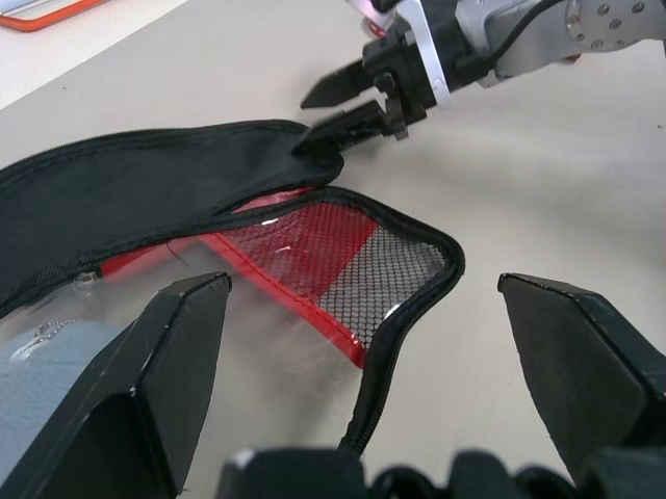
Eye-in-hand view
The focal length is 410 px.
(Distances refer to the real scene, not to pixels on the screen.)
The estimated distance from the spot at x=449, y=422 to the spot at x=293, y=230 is 146 millimeters.
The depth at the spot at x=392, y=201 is 292 millimeters.
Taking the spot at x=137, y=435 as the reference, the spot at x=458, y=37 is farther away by 197 millimeters.
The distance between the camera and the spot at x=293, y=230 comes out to 270 millimeters.
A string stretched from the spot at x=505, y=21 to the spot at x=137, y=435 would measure 287 millimeters.
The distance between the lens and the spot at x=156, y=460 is 65 millimeters.
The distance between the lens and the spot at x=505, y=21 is 249 millimeters.
